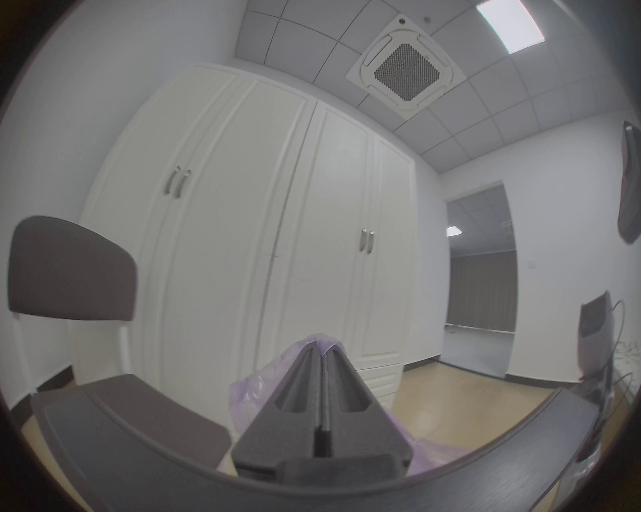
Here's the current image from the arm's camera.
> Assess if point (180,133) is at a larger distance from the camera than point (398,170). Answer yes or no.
No.
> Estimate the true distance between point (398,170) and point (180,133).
About 114.9cm.
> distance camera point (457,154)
About 189.4cm.
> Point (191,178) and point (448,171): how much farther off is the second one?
About 178.9cm.
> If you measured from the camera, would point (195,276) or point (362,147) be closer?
Point (195,276).
